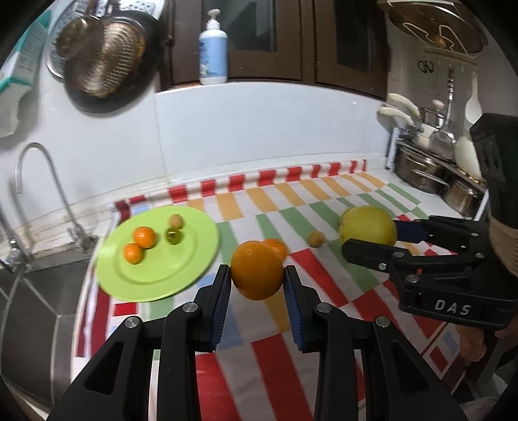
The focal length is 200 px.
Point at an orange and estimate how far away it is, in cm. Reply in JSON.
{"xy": [257, 270], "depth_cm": 10.8}
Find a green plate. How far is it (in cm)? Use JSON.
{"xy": [181, 272], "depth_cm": 25.2}
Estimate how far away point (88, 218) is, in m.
0.358
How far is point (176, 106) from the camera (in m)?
0.330
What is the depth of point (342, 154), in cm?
53.5
